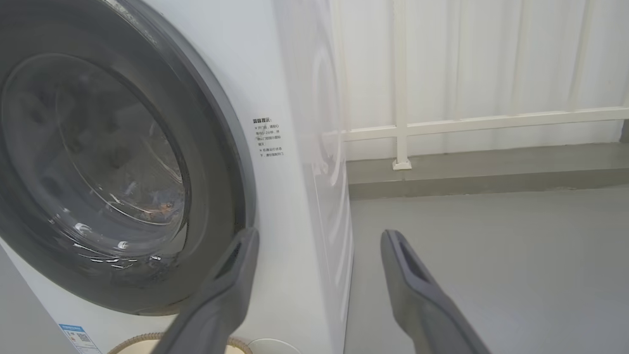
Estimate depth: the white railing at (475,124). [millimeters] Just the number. 1046
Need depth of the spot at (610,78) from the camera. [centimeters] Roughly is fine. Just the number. 97
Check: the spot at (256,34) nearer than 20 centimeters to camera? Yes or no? No
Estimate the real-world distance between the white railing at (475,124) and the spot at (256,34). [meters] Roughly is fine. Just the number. 0.94
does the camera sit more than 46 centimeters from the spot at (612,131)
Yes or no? Yes
